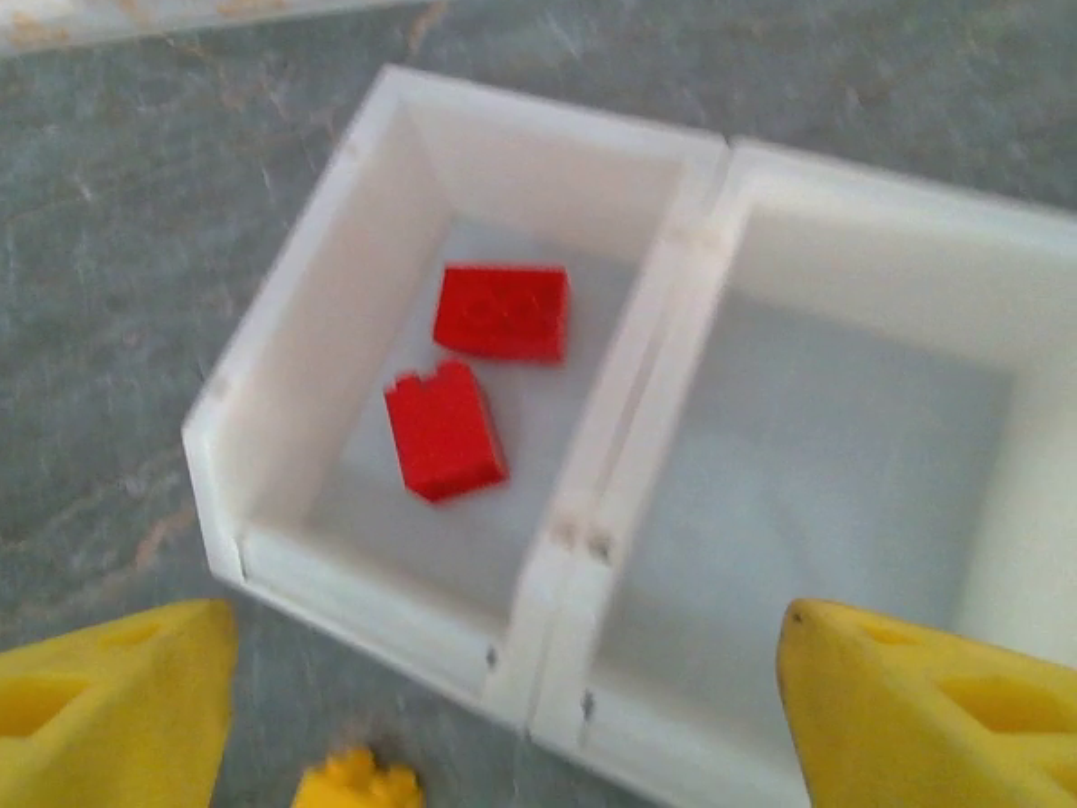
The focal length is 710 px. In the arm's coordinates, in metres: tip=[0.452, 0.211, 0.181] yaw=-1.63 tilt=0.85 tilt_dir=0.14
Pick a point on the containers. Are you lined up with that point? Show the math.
Containers: pixel (642, 384)
Spot straight below the gripper: (585, 639)
Offset right in the image ≈ 0.018 m
Offset up in the image ≈ 0.063 m
Image right, in the arm's axes = (cos(yaw), sin(yaw)) = (cos(-1.63), sin(-1.63)) = (-0.059, -0.998)
Image up, in the arm's axes = (-sin(yaw), cos(yaw)) = (0.998, -0.059)
Move = offset right × image right + offset up × image up = 0.018 × (-0.059, -0.998) + 0.063 × (0.998, -0.059) = (0.062, -0.022) m
New position = tip + move = (0.452, 0.211) + (0.062, -0.022) = (0.514, 0.189) m
Distance to move = √(0.062² + (-0.022)²) = 0.066 m
Lined up (within 0.02 m)? 0.066 ≥ 0.02, so no
